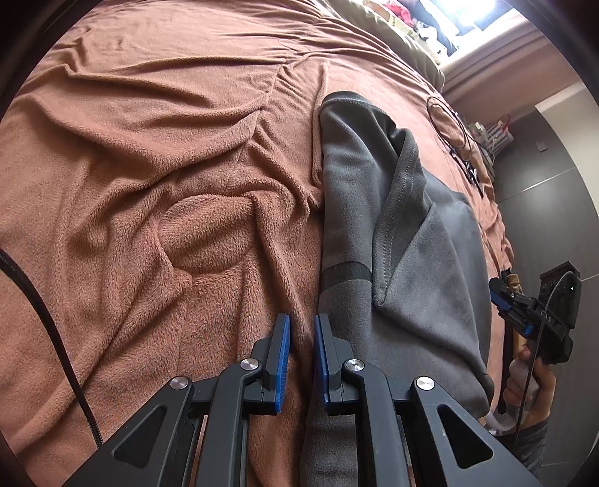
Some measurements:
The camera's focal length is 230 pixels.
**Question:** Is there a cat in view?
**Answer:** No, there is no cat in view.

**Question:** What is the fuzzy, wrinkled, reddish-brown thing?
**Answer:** It is a soft blanket spread over the surface.

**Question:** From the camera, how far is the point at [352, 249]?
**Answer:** 13.6 cm

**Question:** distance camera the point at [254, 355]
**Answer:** 8.5 cm

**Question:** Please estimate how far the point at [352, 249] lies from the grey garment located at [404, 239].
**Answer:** 5.2 cm

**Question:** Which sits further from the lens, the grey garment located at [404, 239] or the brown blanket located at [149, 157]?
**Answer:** the grey garment

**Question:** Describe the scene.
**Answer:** A grey piece of clothing lies on a rumpled reddish-brown blanket, with black gripper jaws with blue tips in front of it. At the right, a hand holds another black and blue gripper device. A cluttered pile and a bright area are visible in the background at the top right.

